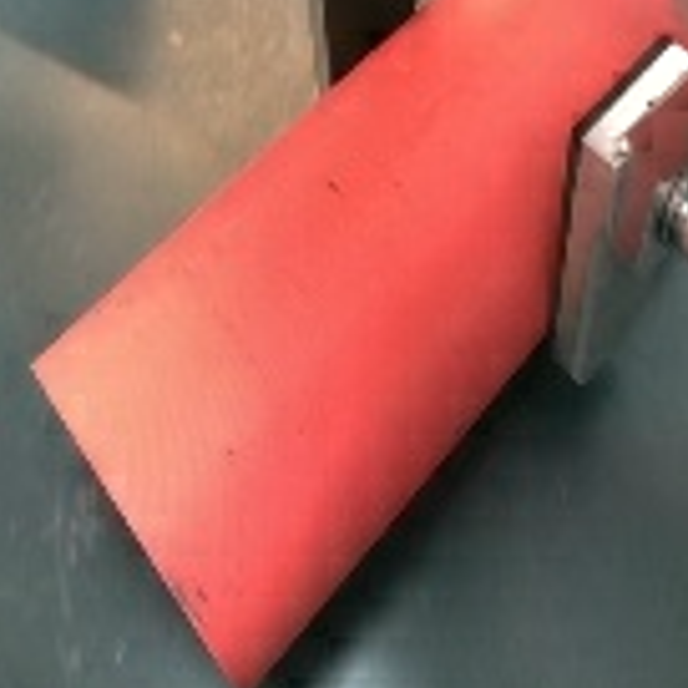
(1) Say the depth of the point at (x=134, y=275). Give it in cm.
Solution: 13.5
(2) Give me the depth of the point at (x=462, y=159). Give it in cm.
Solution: 13.3
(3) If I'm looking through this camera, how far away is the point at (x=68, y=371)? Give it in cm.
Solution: 12.5
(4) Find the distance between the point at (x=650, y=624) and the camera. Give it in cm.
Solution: 12.7
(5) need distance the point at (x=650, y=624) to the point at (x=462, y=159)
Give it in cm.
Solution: 6.7
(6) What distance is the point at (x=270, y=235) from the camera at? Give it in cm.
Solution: 13.0
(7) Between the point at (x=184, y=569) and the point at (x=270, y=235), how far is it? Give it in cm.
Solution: 4.1
